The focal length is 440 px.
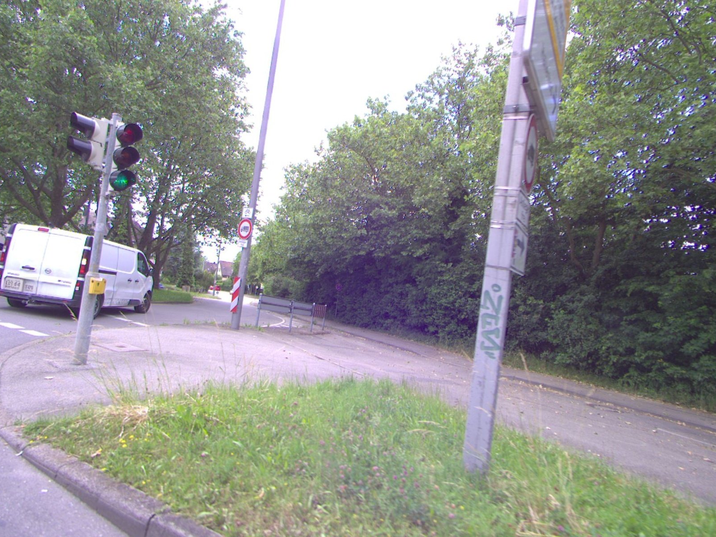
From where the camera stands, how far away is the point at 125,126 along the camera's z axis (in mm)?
5670

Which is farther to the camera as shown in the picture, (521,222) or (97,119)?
(97,119)

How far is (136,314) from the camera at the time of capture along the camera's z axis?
45.0ft

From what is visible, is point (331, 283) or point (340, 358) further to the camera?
point (331, 283)

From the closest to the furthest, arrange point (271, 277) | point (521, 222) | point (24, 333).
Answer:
point (521, 222), point (24, 333), point (271, 277)

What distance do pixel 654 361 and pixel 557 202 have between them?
582 cm

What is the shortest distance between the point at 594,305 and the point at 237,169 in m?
23.3

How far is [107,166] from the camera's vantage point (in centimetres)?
567

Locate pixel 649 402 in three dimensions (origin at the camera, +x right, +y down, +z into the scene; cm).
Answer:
(767, 340, 1144)

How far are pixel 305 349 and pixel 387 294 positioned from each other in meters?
13.8

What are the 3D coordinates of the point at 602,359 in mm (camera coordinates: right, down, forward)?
(8033, 2859, 14328)

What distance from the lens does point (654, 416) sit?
10065 millimetres

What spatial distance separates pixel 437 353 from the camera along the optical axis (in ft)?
58.0

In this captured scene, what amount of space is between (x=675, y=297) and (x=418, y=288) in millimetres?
11838

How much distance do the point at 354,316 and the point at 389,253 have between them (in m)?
6.46

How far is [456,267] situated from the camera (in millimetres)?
20559

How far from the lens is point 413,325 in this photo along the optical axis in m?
22.1

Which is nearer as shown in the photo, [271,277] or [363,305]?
[363,305]

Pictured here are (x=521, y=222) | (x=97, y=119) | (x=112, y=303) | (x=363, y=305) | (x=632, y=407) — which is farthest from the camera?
(x=363, y=305)

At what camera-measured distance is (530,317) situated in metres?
16.2

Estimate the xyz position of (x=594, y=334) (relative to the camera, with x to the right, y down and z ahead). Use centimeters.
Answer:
(761, 204, 1403)

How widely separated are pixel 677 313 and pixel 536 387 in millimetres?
4362

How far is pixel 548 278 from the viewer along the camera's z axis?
54.8 feet
